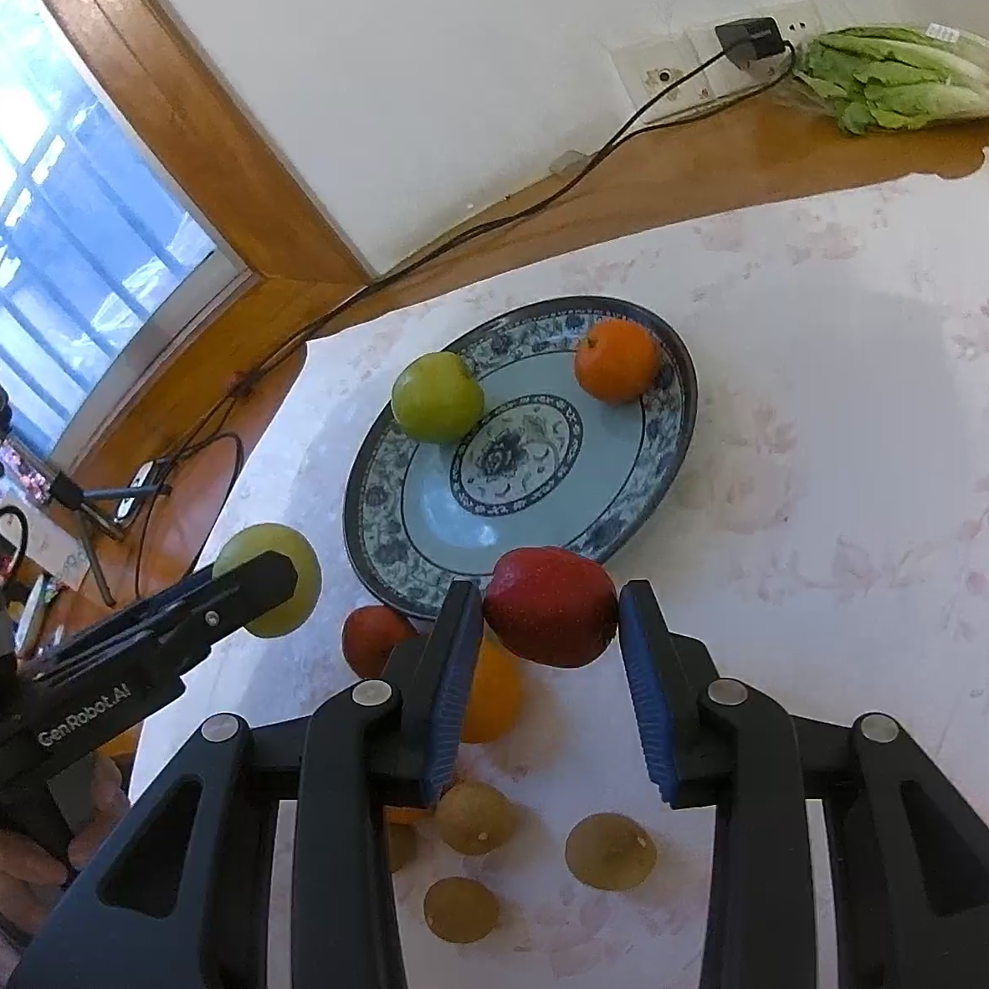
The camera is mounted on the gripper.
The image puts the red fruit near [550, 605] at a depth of 11 centimetres.
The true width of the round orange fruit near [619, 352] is 3 centimetres.
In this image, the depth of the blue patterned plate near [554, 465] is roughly 22 centimetres.
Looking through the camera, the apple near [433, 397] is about 23 centimetres away.
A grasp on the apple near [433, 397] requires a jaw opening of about 4 centimetres.
